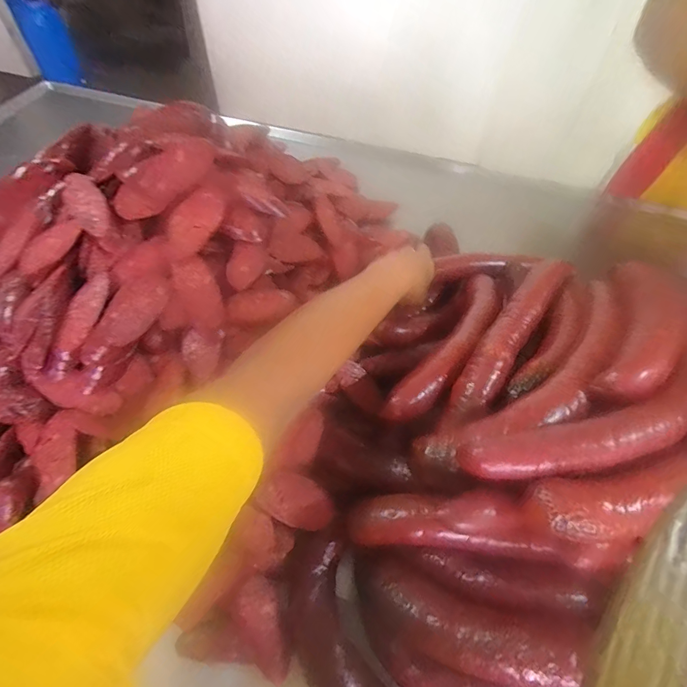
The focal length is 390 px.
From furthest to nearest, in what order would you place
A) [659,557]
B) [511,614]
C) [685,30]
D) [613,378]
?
[685,30], [613,378], [511,614], [659,557]

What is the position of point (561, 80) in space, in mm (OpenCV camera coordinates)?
(971, -1173, 1752)

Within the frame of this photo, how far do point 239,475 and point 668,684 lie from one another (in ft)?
0.67

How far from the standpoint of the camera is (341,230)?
537 mm

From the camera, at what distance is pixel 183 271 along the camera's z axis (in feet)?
1.25

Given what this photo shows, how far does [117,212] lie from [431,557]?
0.41 metres

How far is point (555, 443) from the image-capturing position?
271mm

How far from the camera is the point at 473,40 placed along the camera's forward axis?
1822 mm

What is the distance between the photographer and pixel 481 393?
34.7cm

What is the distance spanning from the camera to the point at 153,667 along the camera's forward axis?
1.015ft

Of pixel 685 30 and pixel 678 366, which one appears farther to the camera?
pixel 685 30

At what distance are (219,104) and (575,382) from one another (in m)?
2.54

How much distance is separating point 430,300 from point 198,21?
7.433 ft

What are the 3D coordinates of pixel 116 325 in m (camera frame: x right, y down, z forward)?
(-0.197, -0.016, 0.341)

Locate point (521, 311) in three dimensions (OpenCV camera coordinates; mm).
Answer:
(186, -33, 410)

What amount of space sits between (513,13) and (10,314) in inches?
84.96

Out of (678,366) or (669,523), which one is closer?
(669,523)

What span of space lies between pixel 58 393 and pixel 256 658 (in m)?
0.28

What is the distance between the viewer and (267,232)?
440mm

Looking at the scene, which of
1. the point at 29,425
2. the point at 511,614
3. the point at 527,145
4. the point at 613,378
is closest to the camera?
the point at 511,614

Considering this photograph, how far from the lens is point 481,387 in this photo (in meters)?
0.35

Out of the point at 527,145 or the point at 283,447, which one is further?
the point at 527,145

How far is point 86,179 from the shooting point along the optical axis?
1.246 feet
